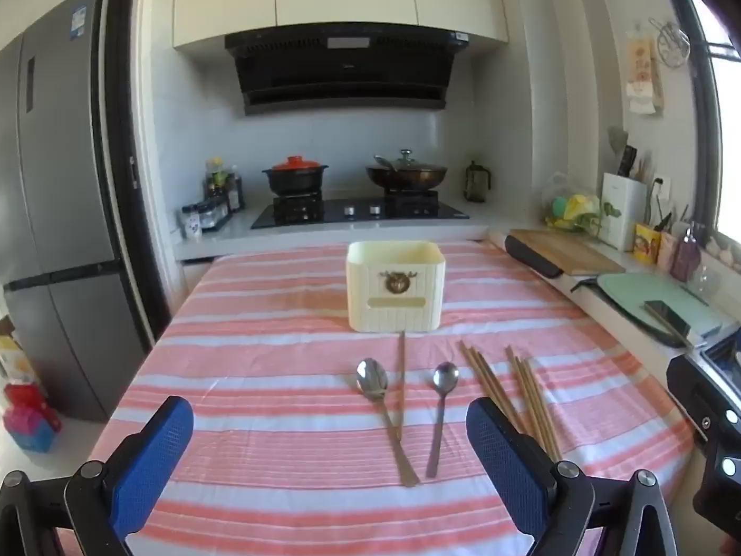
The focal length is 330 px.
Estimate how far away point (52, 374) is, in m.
1.119
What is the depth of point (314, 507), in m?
0.272
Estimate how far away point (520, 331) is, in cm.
51.1
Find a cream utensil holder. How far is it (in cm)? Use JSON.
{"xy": [394, 279], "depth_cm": 49.7}
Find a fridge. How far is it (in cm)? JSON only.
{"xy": [66, 277], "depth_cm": 90.5}
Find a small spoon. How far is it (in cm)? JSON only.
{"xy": [446, 375], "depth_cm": 41.3}
